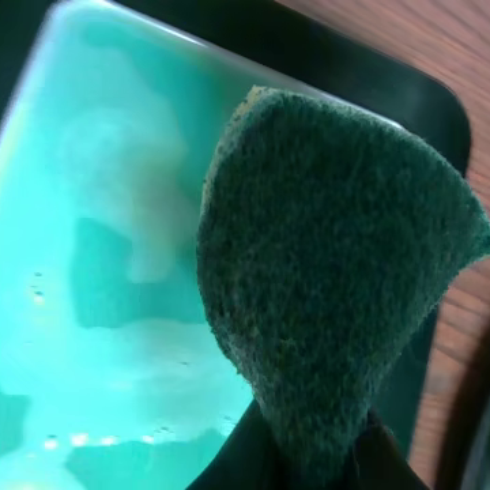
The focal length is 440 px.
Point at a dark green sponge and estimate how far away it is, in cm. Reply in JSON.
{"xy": [334, 272], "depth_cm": 7.1}
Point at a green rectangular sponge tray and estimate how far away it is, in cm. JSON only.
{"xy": [33, 285], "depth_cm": 16.5}
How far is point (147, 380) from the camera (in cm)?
17.6
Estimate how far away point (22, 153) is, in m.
0.167
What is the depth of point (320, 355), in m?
0.069
